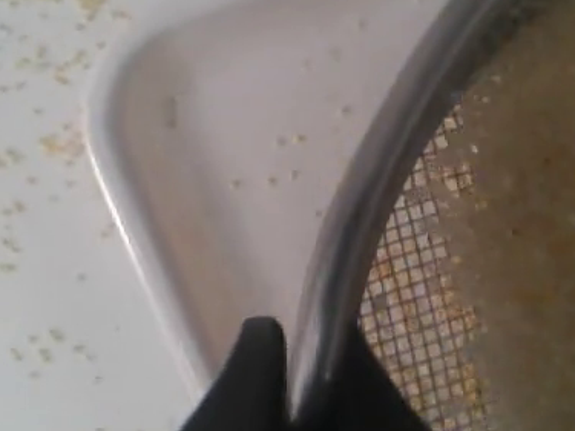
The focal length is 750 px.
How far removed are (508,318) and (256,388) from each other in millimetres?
116

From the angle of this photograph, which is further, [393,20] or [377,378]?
[393,20]

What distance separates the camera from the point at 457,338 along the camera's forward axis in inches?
7.61

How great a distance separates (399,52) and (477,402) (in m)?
0.091

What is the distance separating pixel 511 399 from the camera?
0.192 m

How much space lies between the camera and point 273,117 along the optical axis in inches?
7.62

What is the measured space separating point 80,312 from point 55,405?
0.076 ft

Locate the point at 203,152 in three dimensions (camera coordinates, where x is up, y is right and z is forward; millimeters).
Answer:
(16, -21, 191)

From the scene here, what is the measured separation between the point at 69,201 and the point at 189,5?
57mm

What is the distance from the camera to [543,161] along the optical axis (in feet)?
0.631

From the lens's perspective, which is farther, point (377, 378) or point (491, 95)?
point (491, 95)

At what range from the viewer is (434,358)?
0.193 meters

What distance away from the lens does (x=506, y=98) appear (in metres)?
0.193

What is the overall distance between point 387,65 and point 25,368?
0.390 feet

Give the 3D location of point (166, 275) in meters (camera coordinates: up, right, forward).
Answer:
(-0.015, -0.030, 0.187)

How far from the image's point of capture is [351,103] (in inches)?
7.72

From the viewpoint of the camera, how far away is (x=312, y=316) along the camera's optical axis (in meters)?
0.102

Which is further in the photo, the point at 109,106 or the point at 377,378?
the point at 109,106

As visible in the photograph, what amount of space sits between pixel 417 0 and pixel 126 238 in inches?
3.84

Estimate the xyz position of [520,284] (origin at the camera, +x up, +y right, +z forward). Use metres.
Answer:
(-0.017, 0.059, 0.194)

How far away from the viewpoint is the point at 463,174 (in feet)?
0.636
